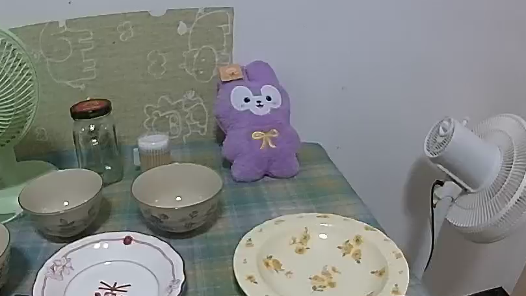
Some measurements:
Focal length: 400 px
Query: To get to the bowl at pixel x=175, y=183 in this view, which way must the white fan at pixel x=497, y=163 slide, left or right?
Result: left
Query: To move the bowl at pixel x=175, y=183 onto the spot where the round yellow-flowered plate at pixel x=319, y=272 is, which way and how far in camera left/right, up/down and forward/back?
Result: 18.3 cm to the right, 10.7 cm down, 11.7 cm back
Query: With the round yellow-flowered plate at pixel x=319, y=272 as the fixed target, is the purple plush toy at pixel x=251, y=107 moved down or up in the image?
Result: down
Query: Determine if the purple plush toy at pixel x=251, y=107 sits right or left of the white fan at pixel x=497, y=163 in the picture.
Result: left
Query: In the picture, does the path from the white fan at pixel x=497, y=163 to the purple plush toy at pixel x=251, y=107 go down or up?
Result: up
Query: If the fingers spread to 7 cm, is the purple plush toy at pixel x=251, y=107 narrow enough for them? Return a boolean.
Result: false
